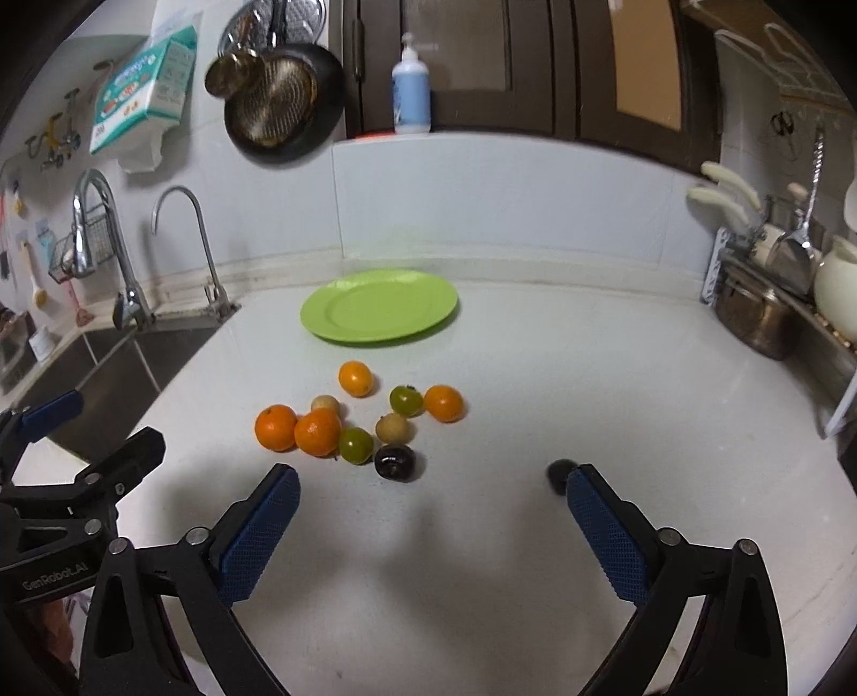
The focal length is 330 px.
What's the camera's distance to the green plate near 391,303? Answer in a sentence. Its depth is about 463 mm.
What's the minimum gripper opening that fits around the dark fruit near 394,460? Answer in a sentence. That'd be about 29 mm.
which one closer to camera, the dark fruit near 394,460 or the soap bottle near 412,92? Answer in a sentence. I'd say the dark fruit.
